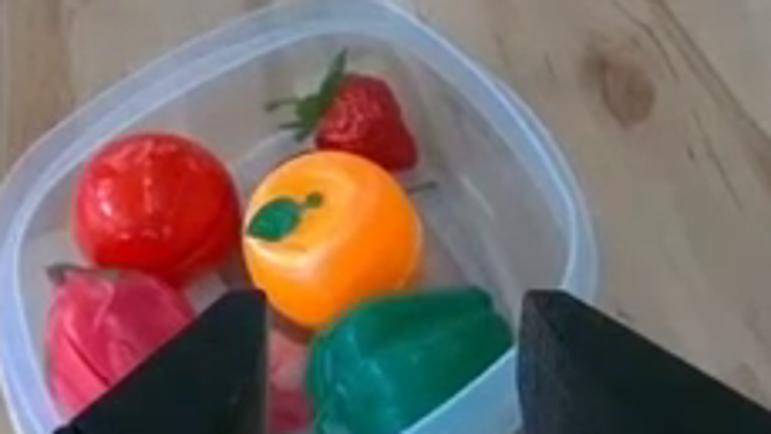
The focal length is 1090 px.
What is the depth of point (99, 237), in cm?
33.4
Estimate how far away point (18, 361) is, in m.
0.357
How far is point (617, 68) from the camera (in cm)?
38.1
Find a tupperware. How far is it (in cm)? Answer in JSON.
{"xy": [526, 200], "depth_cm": 35.6}
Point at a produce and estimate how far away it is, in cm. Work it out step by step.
Location: (331, 230)
Edge pixels: (248, 268), (408, 197)
Size in pixels = sqrt((408 - 248)^2 + (268 - 197)^2) = 175 px
True size: about 4.8 cm
Depth = focal length * true size / size in pixels = 1090 * 4.8 / 175 = 29.9 cm
